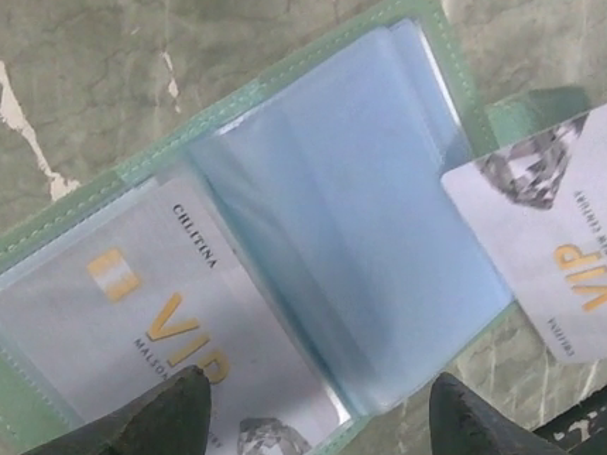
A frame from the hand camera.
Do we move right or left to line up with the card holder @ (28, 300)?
Left.
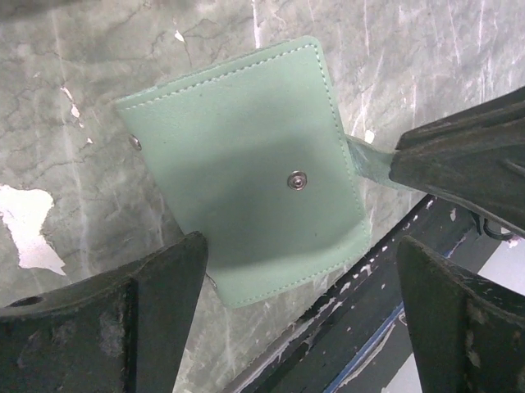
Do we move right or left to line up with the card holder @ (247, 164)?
Left.
